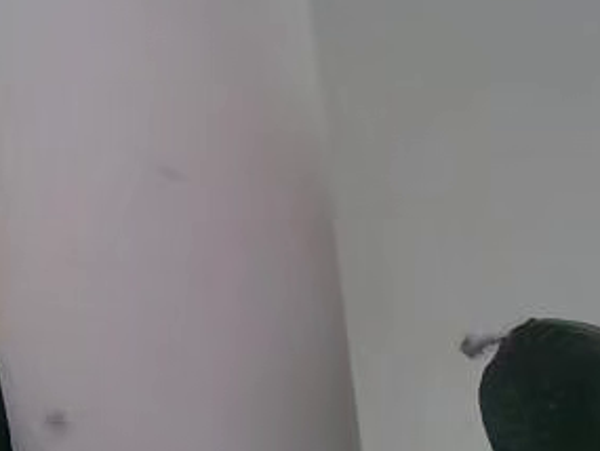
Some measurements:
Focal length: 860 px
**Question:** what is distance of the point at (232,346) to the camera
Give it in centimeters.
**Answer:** 7.2 cm

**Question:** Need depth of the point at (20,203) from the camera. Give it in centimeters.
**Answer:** 7.1 cm

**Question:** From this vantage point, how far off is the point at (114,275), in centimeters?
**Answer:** 7.1 cm

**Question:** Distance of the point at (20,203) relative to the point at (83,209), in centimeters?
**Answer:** 0.6 cm

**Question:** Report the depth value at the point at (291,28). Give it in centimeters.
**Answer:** 7.9 cm

